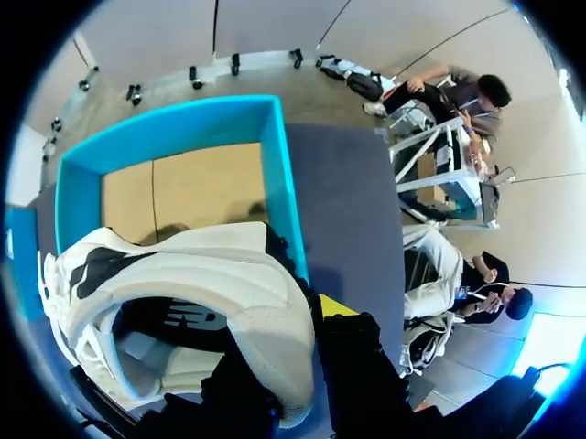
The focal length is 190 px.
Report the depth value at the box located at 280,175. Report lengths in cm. 22.4
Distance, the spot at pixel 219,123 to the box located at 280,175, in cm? 12.6
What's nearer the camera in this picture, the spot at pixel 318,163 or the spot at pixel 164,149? spot at pixel 164,149
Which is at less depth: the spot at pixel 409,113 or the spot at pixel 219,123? spot at pixel 219,123
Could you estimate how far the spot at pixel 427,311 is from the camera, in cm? 87.6
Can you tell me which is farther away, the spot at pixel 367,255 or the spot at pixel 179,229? spot at pixel 367,255
